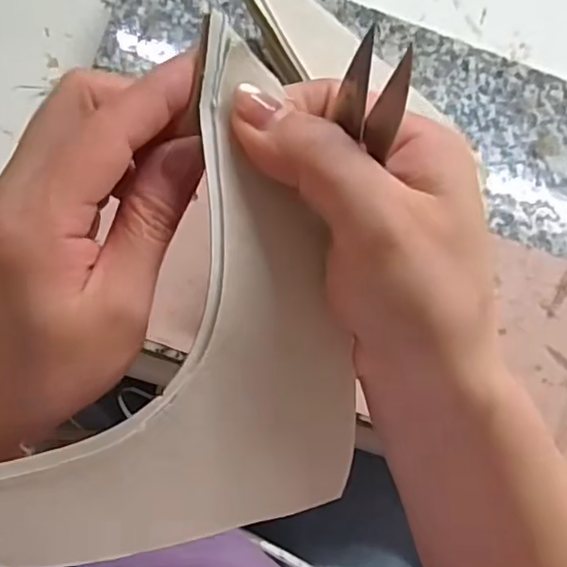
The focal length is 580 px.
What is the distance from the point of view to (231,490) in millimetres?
217

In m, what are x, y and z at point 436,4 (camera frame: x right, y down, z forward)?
(0.108, -0.207, 0.502)

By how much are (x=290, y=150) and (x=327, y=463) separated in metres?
0.127

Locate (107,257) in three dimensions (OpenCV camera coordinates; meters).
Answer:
(-0.058, -0.008, 0.186)

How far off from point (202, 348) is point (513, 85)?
1.210 ft

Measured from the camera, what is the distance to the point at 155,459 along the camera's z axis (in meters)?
0.197

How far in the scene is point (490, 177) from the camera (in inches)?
17.64

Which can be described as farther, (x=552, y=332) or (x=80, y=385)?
(x=552, y=332)

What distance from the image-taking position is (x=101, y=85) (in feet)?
0.605

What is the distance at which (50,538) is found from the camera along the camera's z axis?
7.62 inches

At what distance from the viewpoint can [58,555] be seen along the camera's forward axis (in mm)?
196

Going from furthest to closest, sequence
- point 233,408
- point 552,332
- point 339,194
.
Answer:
point 552,332 → point 233,408 → point 339,194

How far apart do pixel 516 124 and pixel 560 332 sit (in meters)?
0.149

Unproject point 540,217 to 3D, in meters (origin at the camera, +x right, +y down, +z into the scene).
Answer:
(0.170, -0.041, 0.451)

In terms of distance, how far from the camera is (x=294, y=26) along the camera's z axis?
0.399 m

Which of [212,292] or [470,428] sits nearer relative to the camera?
[212,292]

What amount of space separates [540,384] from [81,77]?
361 millimetres

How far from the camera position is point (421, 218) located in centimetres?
18.2

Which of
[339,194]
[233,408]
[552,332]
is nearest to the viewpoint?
[339,194]

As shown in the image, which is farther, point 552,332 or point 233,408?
point 552,332

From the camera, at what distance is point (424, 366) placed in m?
0.201

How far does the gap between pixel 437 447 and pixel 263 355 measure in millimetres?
80

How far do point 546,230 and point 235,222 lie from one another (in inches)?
12.77
